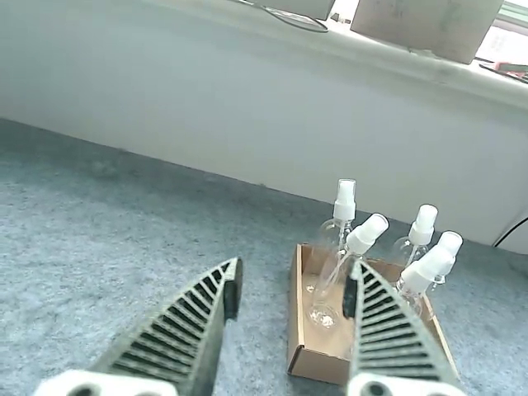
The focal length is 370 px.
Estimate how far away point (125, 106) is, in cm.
60.3
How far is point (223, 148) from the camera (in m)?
0.62
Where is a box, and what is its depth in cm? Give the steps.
Pixel: (450, 28)
Edge pixels: (355, 32), (487, 32)
Apparent size = 487 - 355 = 132 px
Actual size ≈ 16.9 cm
Distance = focal length × actual size / apparent size = 370 × 16.9 / 132 = 47.4 cm
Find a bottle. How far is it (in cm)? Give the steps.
Pixel: (409, 247)
Edge pixels: (398, 265), (437, 211)
Apparent size = √((437 - 398)² + (265 - 211)²) = 67 px
Actual size ≈ 7.6 cm
Distance = focal length × actual size / apparent size = 370 × 7.6 / 67 = 42.0 cm
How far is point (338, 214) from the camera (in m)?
0.40
